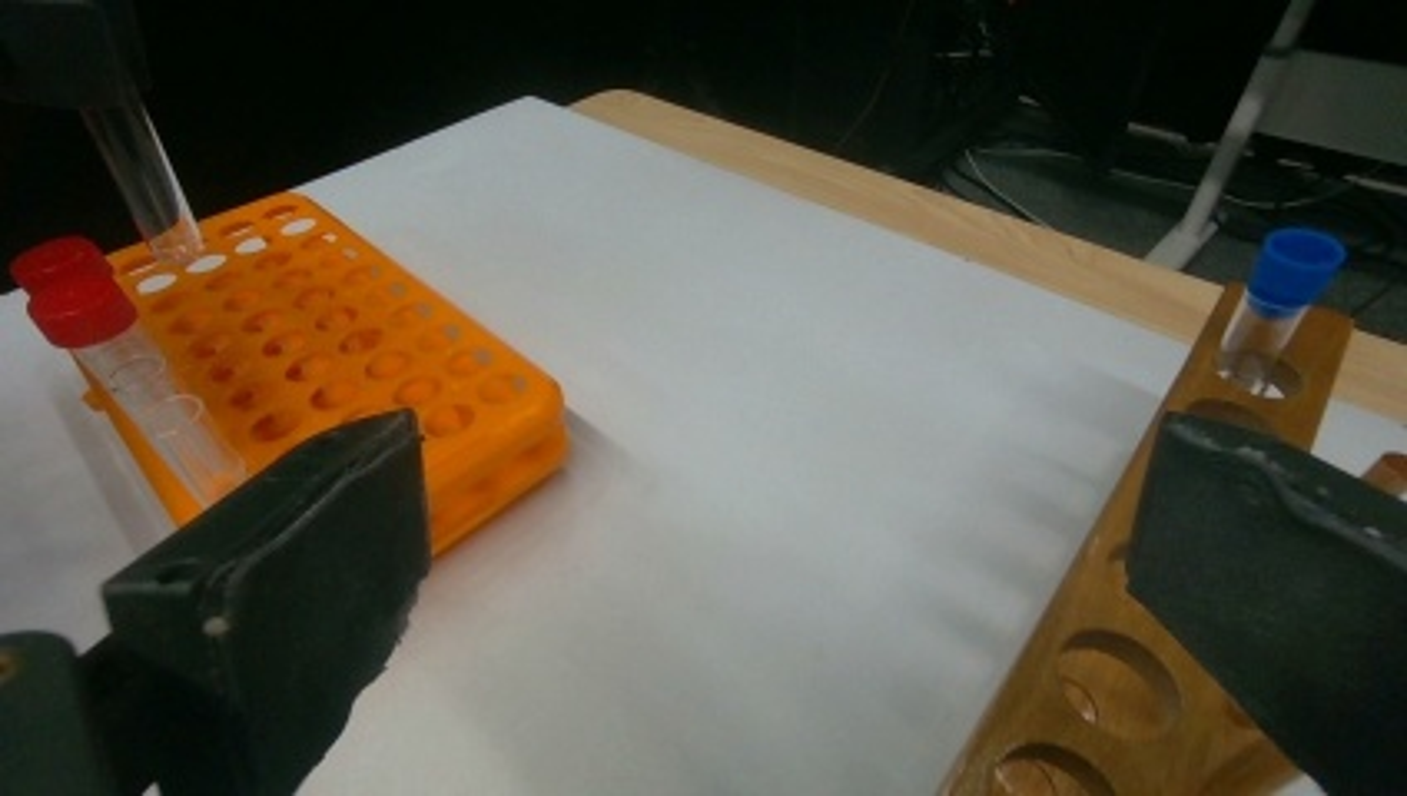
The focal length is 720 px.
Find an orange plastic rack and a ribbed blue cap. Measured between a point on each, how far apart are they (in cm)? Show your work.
Orange plastic rack: pixel (310, 339), depth ≈ 29.2 cm
Ribbed blue cap: pixel (1302, 253), depth ≈ 18.0 cm
Offset in the image plane ≈ 31.1 cm
Depth offset = 29.2 - 18.0 = 11.2 cm
Distance = sqrt(offset in the image plane^2 + depth offset^2) = sqrt(31.1^2 + 11.2^2) = 33.1 cm
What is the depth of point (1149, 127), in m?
1.878
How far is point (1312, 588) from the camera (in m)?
0.064
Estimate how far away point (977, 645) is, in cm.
23.9
